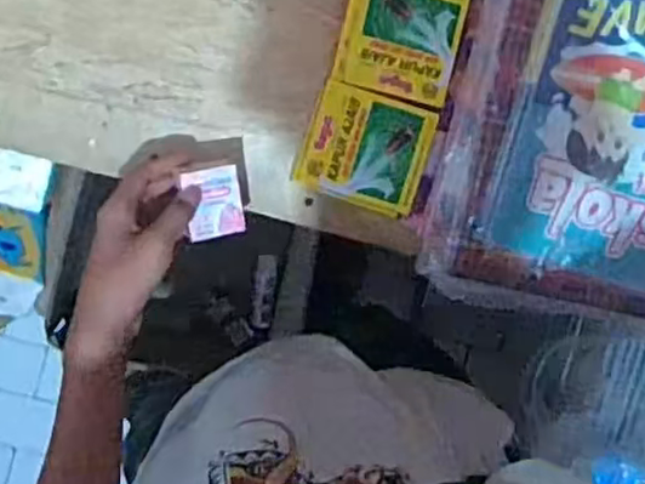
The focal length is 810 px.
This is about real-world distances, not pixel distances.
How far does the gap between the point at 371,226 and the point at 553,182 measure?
6.68 inches

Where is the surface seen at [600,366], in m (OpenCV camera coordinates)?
(0.231, 0.104, 0.676)

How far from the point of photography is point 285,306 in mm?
1448

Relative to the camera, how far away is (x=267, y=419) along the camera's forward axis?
20.05 inches

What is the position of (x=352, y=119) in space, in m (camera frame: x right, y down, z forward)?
(0.024, -0.098, 0.646)

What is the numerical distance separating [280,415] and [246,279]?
92.8 centimetres

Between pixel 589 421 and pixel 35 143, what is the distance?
514 millimetres

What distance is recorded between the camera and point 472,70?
2.080 ft

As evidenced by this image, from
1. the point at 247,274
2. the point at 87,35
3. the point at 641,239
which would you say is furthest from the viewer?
the point at 247,274

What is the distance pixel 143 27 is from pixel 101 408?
31.3cm

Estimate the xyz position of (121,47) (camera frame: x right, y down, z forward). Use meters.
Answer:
(-0.166, -0.161, 0.674)

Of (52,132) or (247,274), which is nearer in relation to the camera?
(52,132)

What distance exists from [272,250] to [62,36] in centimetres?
81.0

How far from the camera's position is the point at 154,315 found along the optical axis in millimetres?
1419

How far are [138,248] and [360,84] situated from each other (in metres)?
0.217

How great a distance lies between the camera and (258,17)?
680 mm

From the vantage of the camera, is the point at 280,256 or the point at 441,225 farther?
the point at 280,256

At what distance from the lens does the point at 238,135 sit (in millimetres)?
691

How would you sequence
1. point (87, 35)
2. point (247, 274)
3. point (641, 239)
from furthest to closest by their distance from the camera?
1. point (247, 274)
2. point (87, 35)
3. point (641, 239)

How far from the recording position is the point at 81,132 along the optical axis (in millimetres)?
678

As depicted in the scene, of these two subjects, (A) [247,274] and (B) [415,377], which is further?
(A) [247,274]

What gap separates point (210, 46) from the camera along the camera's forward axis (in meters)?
0.680

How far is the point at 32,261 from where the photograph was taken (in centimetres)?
118.9
